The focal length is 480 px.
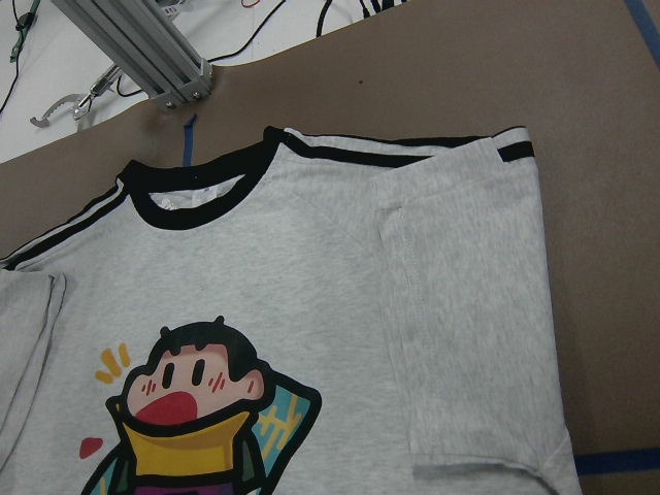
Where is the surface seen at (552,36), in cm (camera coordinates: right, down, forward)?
(17.3, -16.4, 37.3)

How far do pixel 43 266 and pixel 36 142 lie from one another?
42.6 cm

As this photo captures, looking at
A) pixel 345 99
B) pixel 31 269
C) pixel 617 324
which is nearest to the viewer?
pixel 617 324

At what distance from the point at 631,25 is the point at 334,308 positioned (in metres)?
0.303

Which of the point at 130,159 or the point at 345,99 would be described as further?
the point at 130,159

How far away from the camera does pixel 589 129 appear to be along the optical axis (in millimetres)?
330

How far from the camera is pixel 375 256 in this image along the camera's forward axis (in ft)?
1.150

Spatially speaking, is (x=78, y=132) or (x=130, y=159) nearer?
(x=130, y=159)

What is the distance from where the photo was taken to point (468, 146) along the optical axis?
34.3 cm

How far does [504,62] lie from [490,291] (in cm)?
19.4

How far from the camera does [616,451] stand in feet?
0.813

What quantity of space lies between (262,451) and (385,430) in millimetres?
87

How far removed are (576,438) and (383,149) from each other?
0.241m

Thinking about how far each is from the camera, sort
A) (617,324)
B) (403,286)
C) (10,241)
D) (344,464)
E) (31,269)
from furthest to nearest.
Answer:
1. (10,241)
2. (31,269)
3. (403,286)
4. (344,464)
5. (617,324)

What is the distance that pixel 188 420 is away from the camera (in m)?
0.353

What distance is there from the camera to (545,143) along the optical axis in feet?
1.111

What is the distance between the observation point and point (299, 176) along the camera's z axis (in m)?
0.409

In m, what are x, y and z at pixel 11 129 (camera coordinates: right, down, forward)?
(-0.578, -0.211, 0.859)

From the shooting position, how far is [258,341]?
1.174 feet

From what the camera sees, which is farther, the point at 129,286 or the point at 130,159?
the point at 130,159

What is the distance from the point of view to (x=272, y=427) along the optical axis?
32.5 centimetres

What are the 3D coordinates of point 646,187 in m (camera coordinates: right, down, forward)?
(0.198, -0.037, 0.299)

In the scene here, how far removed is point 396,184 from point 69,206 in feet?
1.207
